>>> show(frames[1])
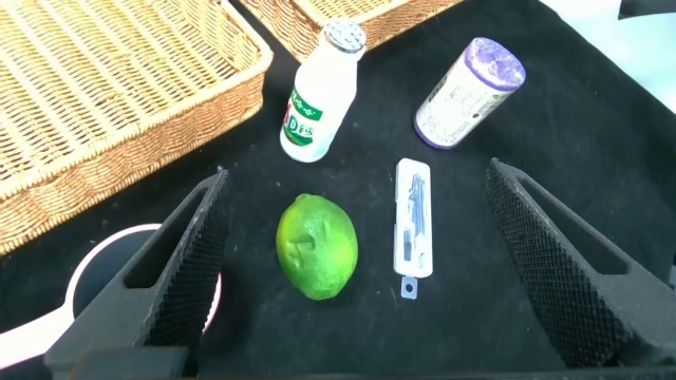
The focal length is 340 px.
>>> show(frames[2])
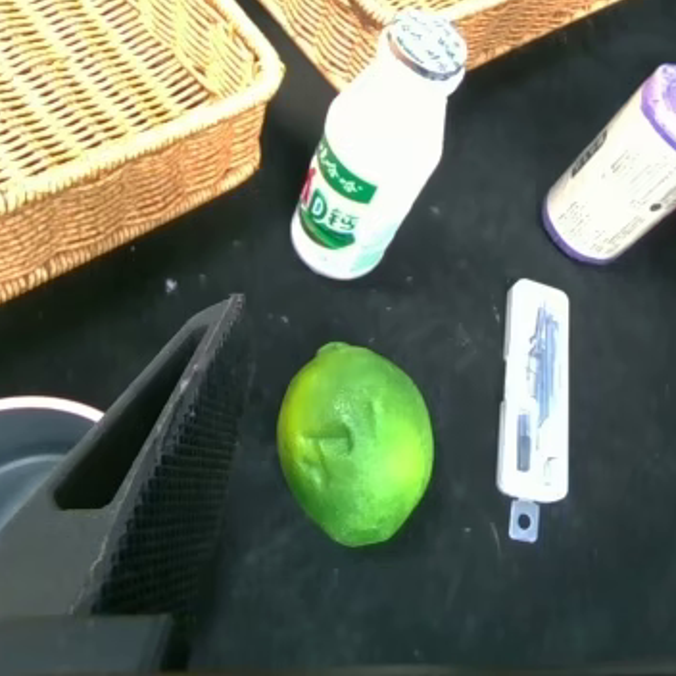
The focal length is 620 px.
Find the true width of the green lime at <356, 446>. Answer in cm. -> 7.1cm
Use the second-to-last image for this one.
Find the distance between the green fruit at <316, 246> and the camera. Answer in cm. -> 25.3cm
